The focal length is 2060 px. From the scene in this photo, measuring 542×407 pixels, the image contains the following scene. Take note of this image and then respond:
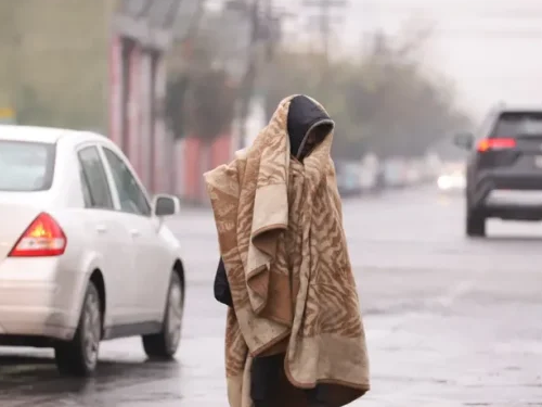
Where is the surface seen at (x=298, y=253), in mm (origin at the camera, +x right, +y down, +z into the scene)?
(122, 221, 9123)

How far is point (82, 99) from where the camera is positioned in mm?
64271

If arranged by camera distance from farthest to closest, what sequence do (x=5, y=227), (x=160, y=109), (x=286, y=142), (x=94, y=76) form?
(x=160, y=109)
(x=94, y=76)
(x=5, y=227)
(x=286, y=142)

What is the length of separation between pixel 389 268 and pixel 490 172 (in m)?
5.14

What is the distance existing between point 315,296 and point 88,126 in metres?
55.7

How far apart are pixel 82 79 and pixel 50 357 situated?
51.1 m

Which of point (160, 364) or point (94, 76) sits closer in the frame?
point (160, 364)

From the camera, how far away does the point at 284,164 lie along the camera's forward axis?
29.7ft

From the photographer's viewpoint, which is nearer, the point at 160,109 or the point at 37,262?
the point at 37,262

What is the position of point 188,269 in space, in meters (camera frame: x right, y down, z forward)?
(-0.97, 0.77, 24.02)

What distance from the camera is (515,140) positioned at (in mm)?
28890

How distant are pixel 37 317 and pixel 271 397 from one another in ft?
8.55

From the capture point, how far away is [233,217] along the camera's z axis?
30.1 ft

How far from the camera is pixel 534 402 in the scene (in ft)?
35.9

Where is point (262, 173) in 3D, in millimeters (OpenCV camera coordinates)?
(-36, -133, 9049)

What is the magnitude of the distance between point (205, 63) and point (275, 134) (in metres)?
69.0

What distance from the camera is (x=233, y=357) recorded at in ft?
30.5

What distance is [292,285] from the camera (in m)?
9.11

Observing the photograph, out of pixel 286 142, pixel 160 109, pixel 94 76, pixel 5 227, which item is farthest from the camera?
pixel 160 109

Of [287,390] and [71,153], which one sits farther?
[71,153]

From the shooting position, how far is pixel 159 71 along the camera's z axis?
7695cm

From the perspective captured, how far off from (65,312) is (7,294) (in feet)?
1.21

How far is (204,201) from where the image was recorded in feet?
249
